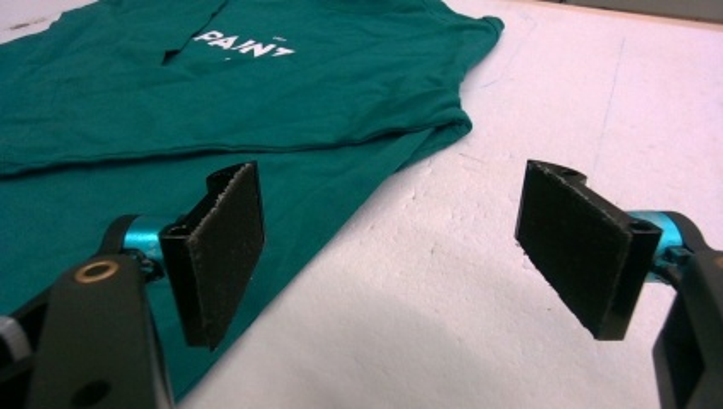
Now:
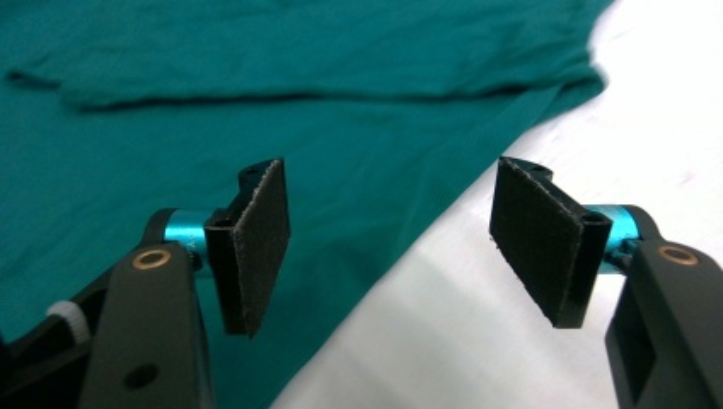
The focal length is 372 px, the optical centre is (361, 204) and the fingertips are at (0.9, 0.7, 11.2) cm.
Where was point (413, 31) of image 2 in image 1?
[312, 89]
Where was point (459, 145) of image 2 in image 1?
[337, 186]
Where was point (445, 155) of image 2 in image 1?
[326, 195]
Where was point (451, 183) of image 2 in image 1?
[329, 219]
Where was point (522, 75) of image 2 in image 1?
[401, 122]
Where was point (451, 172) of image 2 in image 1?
[327, 210]
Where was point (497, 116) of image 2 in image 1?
[374, 158]
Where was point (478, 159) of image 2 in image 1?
[353, 197]
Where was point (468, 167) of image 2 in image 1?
[344, 204]
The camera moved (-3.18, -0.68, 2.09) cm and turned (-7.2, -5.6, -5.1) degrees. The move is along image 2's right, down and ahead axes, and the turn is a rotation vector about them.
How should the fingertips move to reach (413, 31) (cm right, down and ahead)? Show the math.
Match in image 1: (312, 89)
Lens distortion: small
Corrected for the turn = (312, 89) rotated by (7.2, 5.6, 5.1) degrees = (360, 34)
Parallax in x = 360 − 413 = -53 px
Pixels from centre = 360 − 361 = -1 px
Depth = (focal length × move right − pixels from centre × move ahead) ÷ parallax = (372 × (-3.18) − (-1) × 2.09) ÷ (-53) = (-1182.96 − (-2.09)) ÷ (-53) = -1180.87 ÷ (-53) = 22.3 cm
Right of the camera = (x − centre x) × depth ÷ focal length = (413 − 361) × 22.3 ÷ 372 = 3.1 cm
Down from the camera = (y − centre y) × depth ÷ focal length = (31 − 204) × 22.3 ÷ 372 = -10.4 cm
Offset = (right, down, depth) − fingertips = (3.1, -10.4, 22.3) − (0.9, 0.7, 11.2) = (2.2, -11.1, 11.1) cm
Between the fingers? no
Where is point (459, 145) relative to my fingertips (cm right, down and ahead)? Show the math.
Match in image 1: (337, 186)
Lens distortion: small
Corrected for the turn = (337, 186) rotated by (7.2, 5.6, 5.1) degrees = (377, 138)
Parallax in x = 377 − 459 = -82 px
Pixels from centre = 377 − 361 = 16 px
Depth = (focal length × move right − pixels from centre × move ahead) ÷ parallax = (372 × (-3.18) − 16 × 2.09) ÷ (-82) = (-1182.96 − 33.44) ÷ (-82) = -1216.4 ÷ (-82) = 14.8 cm
Right of the camera = (x − centre x) × depth ÷ focal length = (459 − 361) × 14.8 ÷ 372 = 3.9 cm
Down from the camera = (y − centre y) × depth ÷ focal length = (145 − 204) × 14.8 ÷ 372 = -2.3 cm
Offset = (right, down, depth) − fingertips = (3.9, -2.3, 14.8) − (0.9, 0.7, 11.2) = (3.0, -3.0, 3.6) cm
Between the fingers? no
